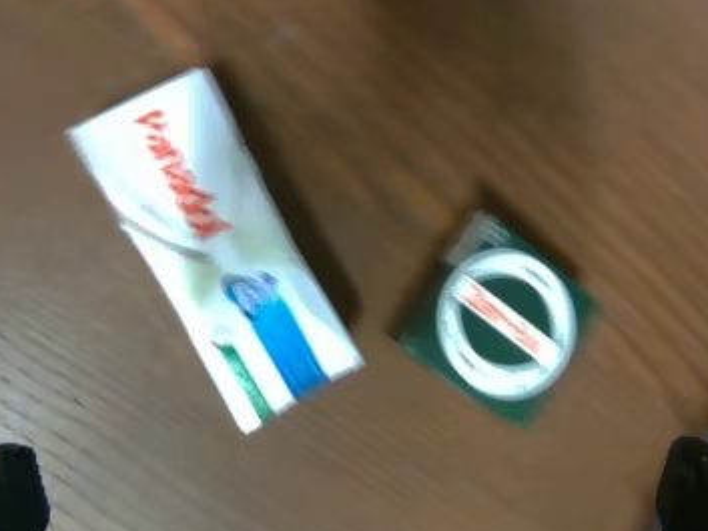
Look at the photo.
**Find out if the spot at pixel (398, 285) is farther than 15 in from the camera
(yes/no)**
no

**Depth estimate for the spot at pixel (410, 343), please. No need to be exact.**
about 10 in

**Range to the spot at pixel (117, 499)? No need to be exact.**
about 10 in

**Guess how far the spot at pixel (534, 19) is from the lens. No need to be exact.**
about 11 in

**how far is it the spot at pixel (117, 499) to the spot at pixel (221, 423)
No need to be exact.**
about 2 in

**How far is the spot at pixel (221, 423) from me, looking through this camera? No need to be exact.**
about 10 in

